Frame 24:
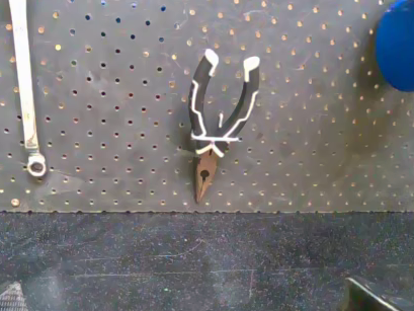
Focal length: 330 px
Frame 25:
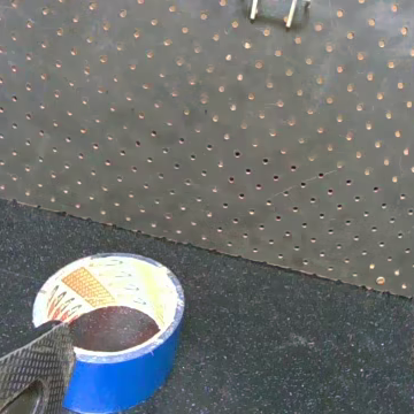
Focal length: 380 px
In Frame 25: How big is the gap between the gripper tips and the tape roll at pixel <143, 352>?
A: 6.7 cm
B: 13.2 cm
B
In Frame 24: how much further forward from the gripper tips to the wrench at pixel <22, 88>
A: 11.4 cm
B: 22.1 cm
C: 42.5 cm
B
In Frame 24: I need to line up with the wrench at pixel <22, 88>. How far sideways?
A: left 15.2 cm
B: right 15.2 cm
A
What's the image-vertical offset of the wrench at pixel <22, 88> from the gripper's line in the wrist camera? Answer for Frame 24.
Up 1.5 cm
